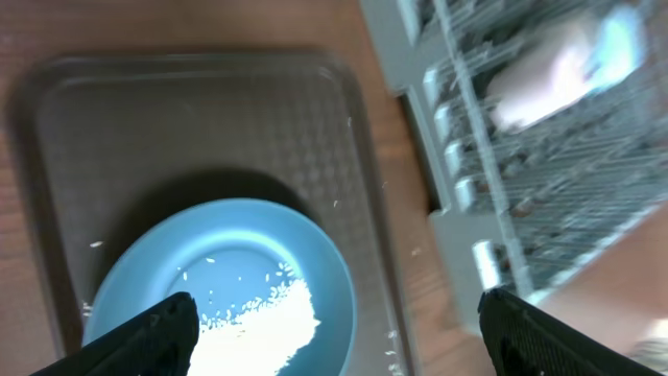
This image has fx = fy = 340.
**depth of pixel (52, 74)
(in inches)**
10.3in

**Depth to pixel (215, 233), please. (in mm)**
289mm

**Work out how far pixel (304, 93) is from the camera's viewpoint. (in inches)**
14.1in

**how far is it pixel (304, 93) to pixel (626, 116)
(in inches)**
23.3in

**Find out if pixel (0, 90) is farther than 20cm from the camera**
yes

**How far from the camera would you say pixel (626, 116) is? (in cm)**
58.9cm

